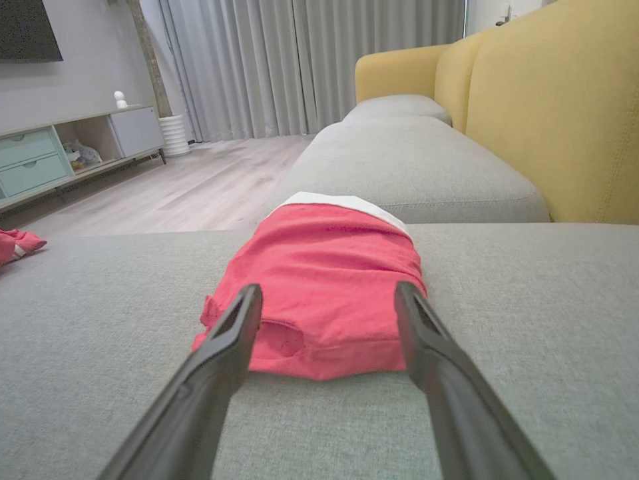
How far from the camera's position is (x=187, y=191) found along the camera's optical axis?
2117 mm

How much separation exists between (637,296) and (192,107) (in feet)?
13.923

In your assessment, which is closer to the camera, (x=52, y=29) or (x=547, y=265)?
(x=547, y=265)

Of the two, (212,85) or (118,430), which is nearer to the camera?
(118,430)

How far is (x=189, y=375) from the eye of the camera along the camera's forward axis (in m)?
0.068

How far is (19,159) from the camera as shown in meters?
1.848

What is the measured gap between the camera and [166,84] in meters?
3.520

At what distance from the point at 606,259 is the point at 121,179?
302.2 centimetres

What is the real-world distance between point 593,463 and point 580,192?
539 mm

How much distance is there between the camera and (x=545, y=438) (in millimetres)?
160

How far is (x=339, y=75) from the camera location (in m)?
3.437

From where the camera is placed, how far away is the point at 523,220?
0.595m

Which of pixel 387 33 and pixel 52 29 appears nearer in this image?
pixel 52 29

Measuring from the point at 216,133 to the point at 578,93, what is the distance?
12.601ft

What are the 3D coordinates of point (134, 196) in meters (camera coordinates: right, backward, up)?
(-1.201, -2.166, 0.282)

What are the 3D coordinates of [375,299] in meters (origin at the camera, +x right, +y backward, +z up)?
(0.037, -0.215, -0.040)

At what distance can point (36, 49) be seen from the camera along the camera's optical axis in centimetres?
218.8
